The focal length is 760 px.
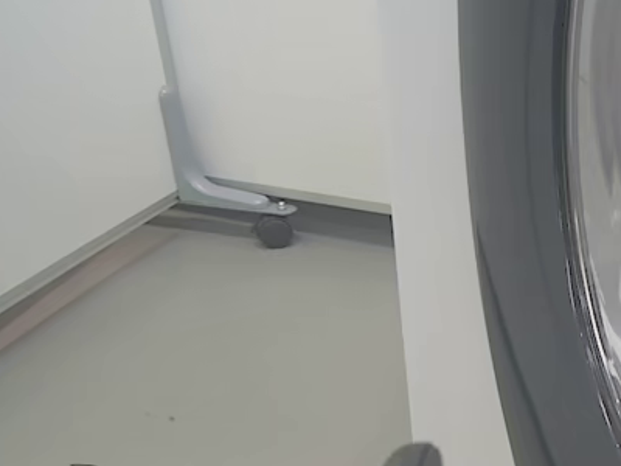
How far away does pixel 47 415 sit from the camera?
751 mm

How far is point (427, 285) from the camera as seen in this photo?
0.516 m

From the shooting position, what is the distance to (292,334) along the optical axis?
87.0 centimetres

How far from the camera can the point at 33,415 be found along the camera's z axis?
0.751 metres

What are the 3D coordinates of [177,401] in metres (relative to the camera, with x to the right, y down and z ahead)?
(-0.120, 0.159, 0.770)

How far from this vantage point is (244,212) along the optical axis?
1.102 meters

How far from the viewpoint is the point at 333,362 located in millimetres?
825

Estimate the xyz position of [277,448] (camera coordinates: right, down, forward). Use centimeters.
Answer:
(-3.2, 19.3, 71.1)

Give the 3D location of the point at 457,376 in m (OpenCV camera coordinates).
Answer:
(0.099, 0.099, 0.530)

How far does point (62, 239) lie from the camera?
1046 mm

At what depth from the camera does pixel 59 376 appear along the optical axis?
0.801m

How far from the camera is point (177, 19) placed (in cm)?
114.1
